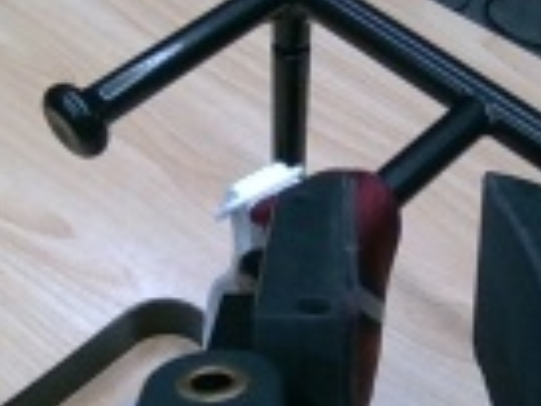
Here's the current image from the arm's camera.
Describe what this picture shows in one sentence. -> A frame of glossy black tubes stands over a light wood-grain surface, with dark gripper parts and a dark red object in front of it and a whitish object partly hidden behind them.
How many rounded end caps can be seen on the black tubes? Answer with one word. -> One
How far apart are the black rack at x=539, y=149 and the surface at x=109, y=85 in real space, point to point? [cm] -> 6.9
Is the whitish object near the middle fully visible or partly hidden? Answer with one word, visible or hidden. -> Hidden
